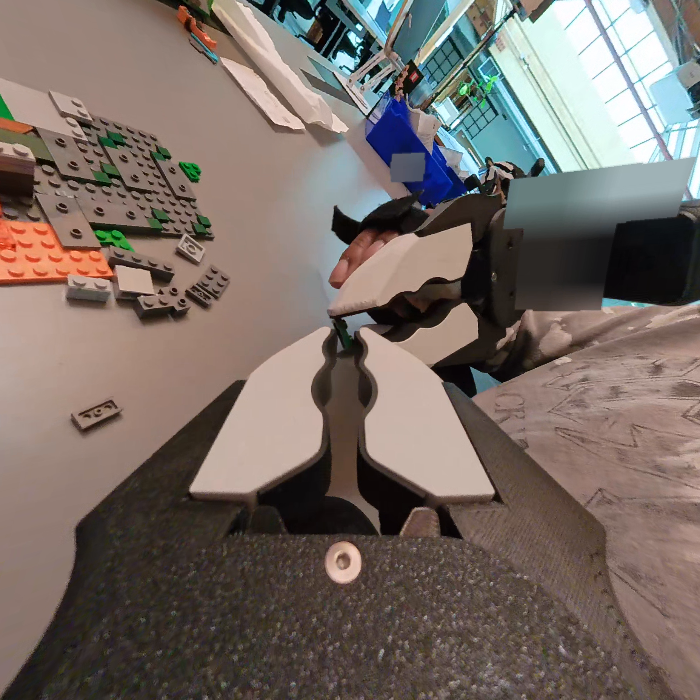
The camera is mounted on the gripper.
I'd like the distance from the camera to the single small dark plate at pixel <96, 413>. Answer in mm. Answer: Around 131 millimeters.
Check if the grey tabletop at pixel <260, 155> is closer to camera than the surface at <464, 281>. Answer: No
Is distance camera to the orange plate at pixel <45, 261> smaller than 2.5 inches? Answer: No
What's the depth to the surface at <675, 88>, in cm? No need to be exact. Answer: Roughly 321 centimeters.
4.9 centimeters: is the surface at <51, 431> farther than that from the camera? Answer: Yes
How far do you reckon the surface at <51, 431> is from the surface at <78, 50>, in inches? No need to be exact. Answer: ~12 inches
